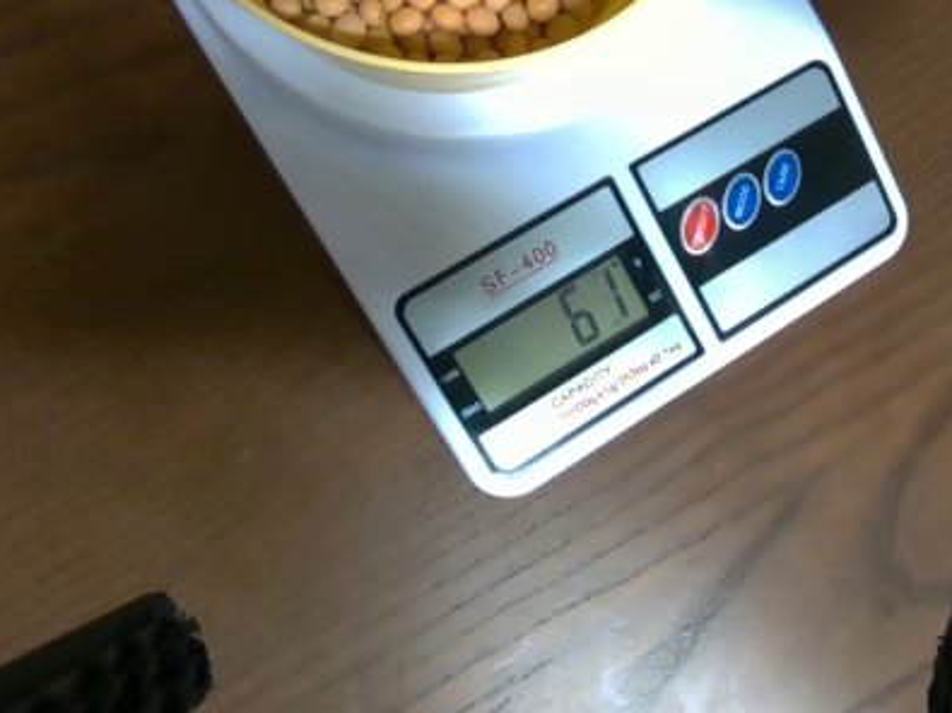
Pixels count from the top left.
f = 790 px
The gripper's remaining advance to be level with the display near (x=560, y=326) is 4.9 in.
